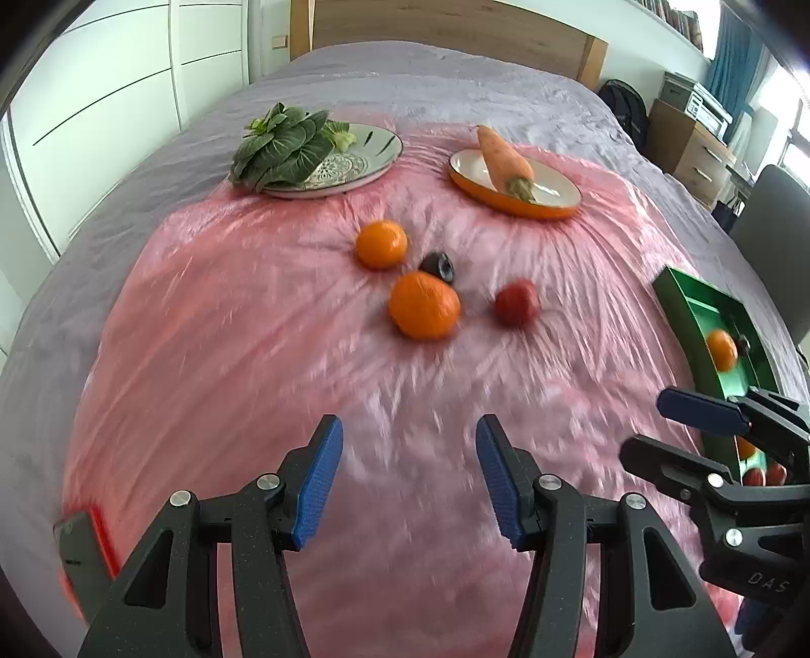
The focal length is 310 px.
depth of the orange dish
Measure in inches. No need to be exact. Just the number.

12

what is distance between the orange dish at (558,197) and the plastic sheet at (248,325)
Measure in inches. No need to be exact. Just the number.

14

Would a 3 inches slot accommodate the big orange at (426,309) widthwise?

yes

